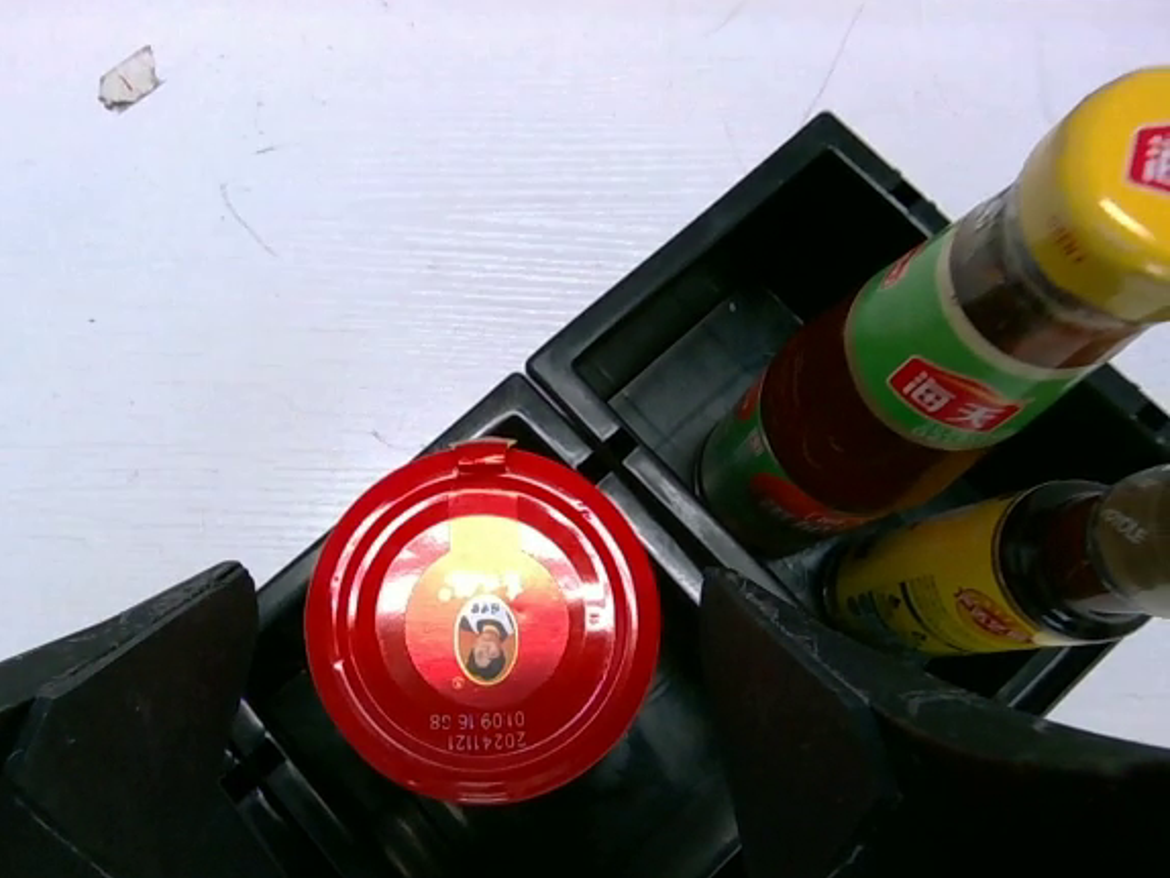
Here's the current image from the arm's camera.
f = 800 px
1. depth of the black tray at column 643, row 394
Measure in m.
The black tray at column 643, row 394 has a depth from the camera of 0.295 m.
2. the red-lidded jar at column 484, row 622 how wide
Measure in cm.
The red-lidded jar at column 484, row 622 is roughly 6.5 cm across.
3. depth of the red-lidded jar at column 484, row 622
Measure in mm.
The range from the camera to the red-lidded jar at column 484, row 622 is 145 mm.
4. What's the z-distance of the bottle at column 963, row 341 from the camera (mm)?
The bottle at column 963, row 341 lies at roughly 134 mm from the camera.
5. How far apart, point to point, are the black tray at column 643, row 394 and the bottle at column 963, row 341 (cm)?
From the black tray at column 643, row 394 to the bottle at column 963, row 341 it is 16.4 cm.
